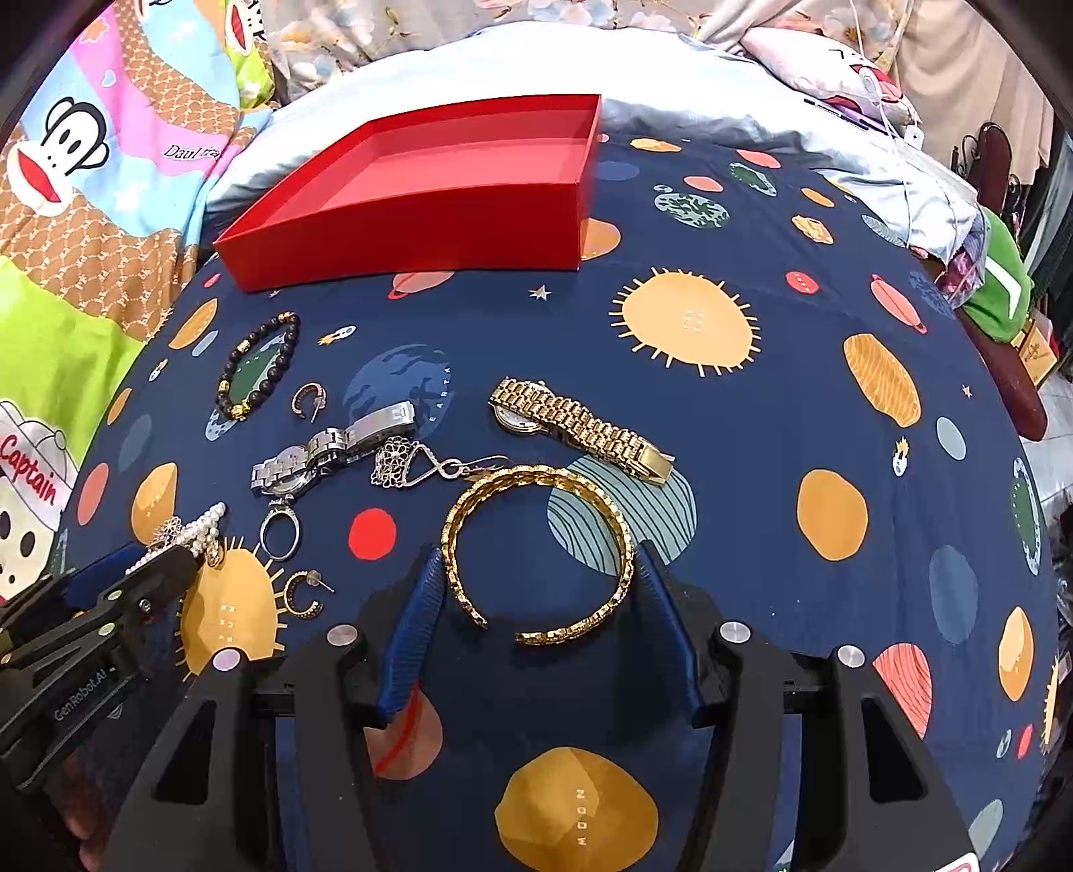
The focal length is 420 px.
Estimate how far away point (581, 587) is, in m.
0.123
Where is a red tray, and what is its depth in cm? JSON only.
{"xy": [471, 168], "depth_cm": 28.5}
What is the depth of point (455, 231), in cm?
18.5
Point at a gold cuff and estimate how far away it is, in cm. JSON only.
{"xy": [512, 476], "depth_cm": 14.0}
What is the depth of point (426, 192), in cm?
16.5
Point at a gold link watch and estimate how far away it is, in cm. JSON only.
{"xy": [523, 407], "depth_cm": 15.1}
